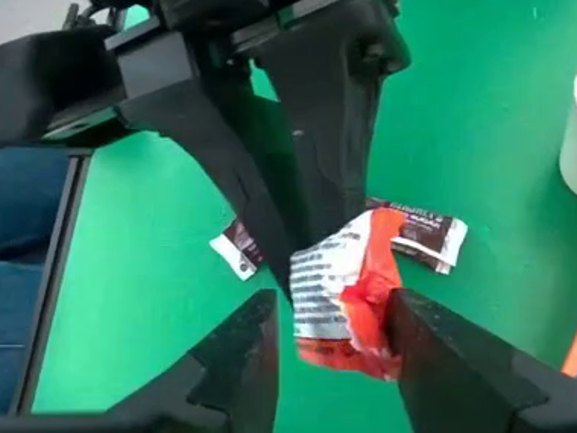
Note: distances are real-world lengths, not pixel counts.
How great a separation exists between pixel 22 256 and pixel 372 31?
60.3 cm

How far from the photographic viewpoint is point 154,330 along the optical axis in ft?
0.998

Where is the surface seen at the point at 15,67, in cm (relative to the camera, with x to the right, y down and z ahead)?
(-7.5, -4.1, 13.6)

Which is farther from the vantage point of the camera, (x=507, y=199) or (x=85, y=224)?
(x=85, y=224)

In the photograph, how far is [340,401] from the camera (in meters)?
0.257

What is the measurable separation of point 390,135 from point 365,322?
0.205m

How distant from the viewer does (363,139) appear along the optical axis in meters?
0.136

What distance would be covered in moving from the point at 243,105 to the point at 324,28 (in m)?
0.037

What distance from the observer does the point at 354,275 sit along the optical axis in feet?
0.367

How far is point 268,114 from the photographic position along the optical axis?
152 millimetres

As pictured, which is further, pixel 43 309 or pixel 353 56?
pixel 43 309

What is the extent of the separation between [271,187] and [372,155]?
0.171m

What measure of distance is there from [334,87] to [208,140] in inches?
1.44

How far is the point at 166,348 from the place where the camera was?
297 millimetres

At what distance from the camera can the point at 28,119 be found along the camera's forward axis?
0.138 m

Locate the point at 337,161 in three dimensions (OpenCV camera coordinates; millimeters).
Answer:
(13, -14, 127)

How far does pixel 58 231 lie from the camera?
1.159ft

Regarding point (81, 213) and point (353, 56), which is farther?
point (81, 213)

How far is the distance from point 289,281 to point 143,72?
6.8cm

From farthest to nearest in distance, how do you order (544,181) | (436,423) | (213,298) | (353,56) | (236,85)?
(213,298), (544,181), (236,85), (353,56), (436,423)

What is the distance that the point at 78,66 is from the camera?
149 millimetres

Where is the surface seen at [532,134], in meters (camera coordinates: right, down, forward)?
(0.133, -0.045, 0.269)

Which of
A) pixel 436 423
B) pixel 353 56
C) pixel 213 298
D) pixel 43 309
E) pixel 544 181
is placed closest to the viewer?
pixel 436 423
